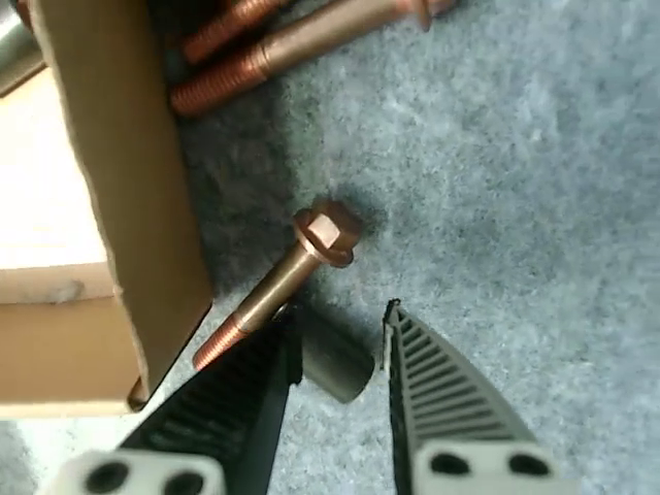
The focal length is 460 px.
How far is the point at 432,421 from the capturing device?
3.24 inches

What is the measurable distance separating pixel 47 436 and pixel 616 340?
209mm

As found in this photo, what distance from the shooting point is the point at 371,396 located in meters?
0.161

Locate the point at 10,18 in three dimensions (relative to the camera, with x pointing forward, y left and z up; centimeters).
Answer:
(10.9, 7.6, 5.4)

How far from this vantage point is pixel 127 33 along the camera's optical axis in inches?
4.21

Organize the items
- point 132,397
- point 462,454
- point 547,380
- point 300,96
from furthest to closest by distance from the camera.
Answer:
1. point 547,380
2. point 300,96
3. point 132,397
4. point 462,454

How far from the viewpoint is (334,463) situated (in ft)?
0.572

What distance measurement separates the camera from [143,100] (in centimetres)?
11.2

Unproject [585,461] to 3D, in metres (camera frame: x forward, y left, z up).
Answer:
(0.162, -0.089, -0.075)

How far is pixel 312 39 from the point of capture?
11.3cm

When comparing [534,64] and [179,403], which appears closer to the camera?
[179,403]

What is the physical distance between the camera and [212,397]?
0.309 feet

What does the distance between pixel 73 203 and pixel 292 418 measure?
10.3 centimetres

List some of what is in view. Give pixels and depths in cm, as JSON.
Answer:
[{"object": "cardboard box", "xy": [135, 206], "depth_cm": 10.4}, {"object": "carpet", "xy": [516, 155], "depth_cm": 12.7}]

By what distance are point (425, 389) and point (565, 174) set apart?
2.96 inches

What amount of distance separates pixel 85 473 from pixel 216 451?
20 mm

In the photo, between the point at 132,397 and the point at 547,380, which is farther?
the point at 547,380

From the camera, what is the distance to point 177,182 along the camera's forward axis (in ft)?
0.425
